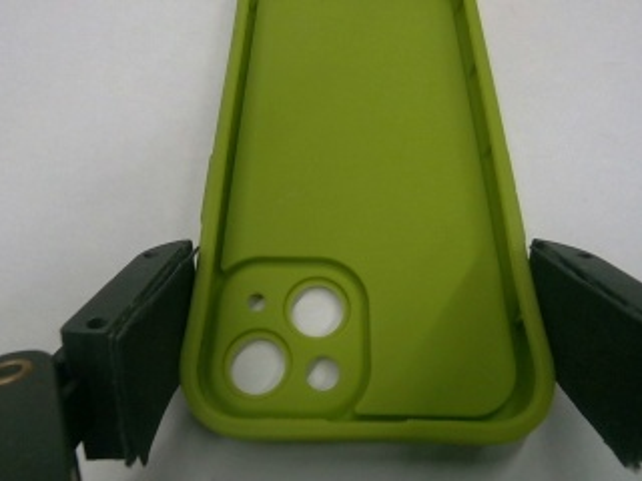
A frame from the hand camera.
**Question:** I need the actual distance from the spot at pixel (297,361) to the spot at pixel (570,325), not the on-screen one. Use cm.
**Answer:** 5.0cm

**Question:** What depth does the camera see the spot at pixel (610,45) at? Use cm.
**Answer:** 14.8cm

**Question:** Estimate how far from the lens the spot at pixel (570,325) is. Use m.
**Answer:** 0.078m

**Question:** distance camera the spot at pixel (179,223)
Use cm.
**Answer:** 11.6cm

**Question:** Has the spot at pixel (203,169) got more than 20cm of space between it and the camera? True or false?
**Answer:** false

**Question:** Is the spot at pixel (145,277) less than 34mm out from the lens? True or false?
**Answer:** false

